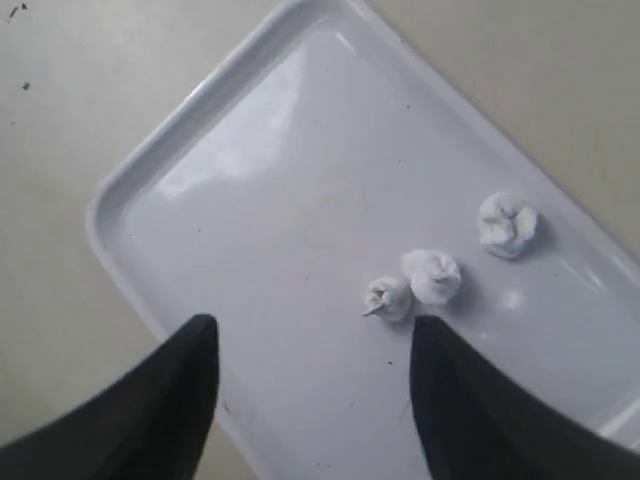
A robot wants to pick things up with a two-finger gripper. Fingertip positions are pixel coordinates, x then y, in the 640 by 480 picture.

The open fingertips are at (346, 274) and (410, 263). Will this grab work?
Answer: No

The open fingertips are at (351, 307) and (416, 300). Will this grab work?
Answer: Yes

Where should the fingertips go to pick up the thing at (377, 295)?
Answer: [[346, 287], [424, 309]]

